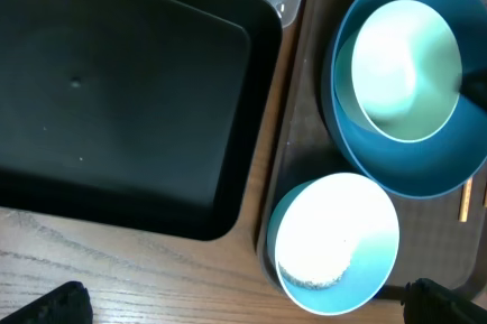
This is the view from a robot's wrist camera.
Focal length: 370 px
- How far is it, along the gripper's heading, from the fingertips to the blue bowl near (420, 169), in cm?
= 24.9
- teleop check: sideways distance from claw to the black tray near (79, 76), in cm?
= 12.1 left
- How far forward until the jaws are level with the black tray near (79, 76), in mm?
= 198
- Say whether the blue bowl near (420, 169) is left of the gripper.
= no
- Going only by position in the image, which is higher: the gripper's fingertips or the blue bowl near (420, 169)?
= the blue bowl near (420, 169)
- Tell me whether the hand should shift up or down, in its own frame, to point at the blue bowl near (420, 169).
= down
